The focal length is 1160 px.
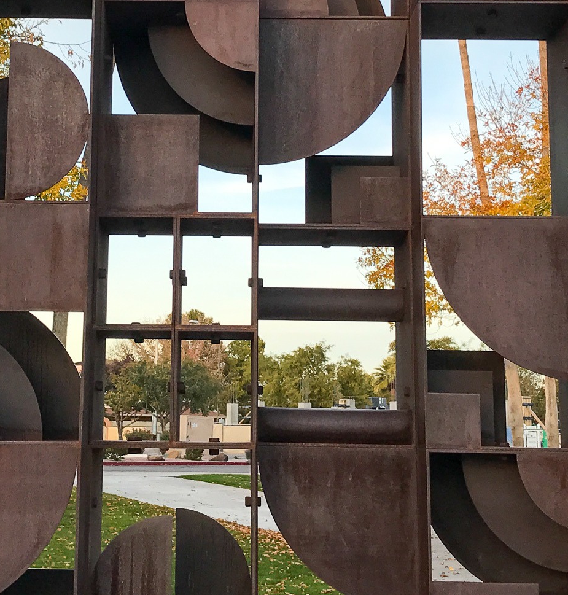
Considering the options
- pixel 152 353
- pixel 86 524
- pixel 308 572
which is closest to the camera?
pixel 86 524

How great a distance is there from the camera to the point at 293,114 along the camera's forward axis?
663cm

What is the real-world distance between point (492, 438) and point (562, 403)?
0.50 metres

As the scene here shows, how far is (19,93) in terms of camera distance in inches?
243

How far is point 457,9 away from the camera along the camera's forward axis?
257 inches

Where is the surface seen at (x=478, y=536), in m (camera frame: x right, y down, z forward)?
(1.06, 1.30, 6.57)

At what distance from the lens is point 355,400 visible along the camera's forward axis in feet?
118

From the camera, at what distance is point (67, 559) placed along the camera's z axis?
1377 cm

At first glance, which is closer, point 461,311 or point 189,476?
point 461,311

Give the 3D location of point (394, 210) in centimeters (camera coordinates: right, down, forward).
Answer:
(64, -50, 670)

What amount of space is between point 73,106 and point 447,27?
2.24 m

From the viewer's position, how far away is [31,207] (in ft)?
20.0

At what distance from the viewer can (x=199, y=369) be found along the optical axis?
40585 millimetres

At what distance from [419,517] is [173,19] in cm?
310

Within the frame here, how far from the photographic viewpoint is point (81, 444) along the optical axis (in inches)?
239

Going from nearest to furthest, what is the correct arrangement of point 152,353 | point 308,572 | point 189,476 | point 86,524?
1. point 86,524
2. point 308,572
3. point 189,476
4. point 152,353

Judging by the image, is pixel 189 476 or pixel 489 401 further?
pixel 189 476

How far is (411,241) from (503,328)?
690 millimetres

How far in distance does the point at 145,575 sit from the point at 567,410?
8.17ft

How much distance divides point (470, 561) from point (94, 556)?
2044mm

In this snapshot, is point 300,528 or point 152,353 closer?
point 300,528

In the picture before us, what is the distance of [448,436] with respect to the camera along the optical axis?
6318mm

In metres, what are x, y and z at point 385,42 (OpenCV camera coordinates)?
(0.59, -1.48, 6.67)
